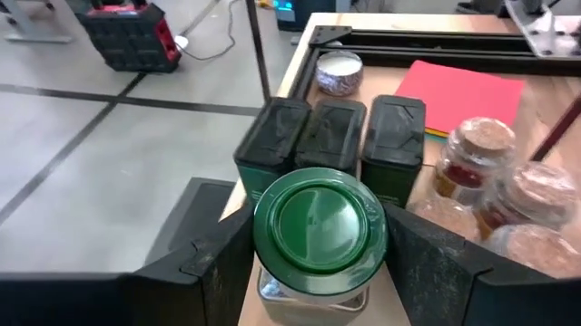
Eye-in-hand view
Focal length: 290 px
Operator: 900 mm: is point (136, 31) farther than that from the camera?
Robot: yes
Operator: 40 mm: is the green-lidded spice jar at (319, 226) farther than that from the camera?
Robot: yes
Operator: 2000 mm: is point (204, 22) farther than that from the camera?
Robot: yes
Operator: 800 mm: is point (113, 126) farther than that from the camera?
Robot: yes
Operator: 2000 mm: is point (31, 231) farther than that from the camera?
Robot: no
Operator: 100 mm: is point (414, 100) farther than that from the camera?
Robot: yes
